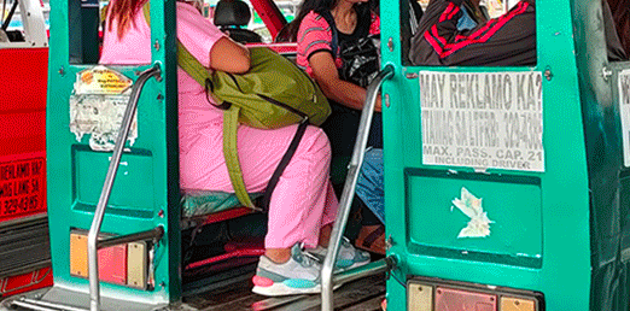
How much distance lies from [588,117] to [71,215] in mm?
1892

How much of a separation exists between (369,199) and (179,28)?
988 mm

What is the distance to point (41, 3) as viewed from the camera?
7.17m

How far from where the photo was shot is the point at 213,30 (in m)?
3.79

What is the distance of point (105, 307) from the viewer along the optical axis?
3.75m

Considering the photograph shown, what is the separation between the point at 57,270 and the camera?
3964 mm

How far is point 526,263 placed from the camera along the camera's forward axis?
2.92 m

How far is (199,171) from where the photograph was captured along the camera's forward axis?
3874mm

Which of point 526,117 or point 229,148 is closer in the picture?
point 526,117

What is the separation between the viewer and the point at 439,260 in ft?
10.1

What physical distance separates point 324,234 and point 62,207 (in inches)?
37.6

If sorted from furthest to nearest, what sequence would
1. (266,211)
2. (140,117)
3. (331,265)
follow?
(266,211)
(140,117)
(331,265)

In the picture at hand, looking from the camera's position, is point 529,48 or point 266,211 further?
point 266,211

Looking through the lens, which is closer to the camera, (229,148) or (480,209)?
(480,209)

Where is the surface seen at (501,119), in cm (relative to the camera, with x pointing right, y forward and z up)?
(47, 293, 9)

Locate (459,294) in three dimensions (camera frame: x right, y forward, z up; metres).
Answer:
(0.38, 3.03, -0.37)

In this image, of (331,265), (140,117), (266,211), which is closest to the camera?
(331,265)

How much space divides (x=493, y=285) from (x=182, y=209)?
1265mm

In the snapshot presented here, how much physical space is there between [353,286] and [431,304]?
995mm

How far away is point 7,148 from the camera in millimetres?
5130

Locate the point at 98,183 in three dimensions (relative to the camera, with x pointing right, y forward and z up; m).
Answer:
(-0.74, 3.85, -0.10)

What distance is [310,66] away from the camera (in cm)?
431

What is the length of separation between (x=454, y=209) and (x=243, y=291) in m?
1.13
